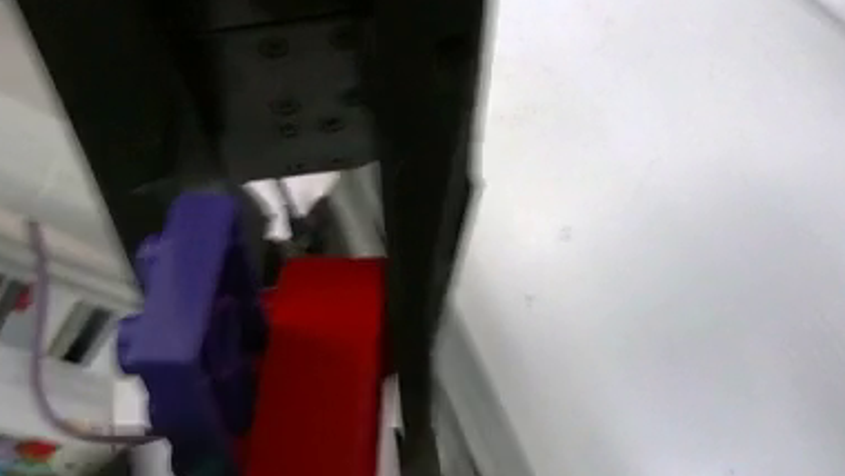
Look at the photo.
Input: Does nudging the red lego located at column 327, row 383 toward the right edge of the picture mean closing in on the blue-purple lego located at column 194, row 343 sideways? Format: JSON
Output: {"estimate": "no"}
Input: If some code reports x(the blue-purple lego located at column 194, row 343) > x(the red lego located at column 327, row 383) for this photo, which way across the image, right or left, does its x-axis run? Format: JSON
Output: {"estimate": "left"}
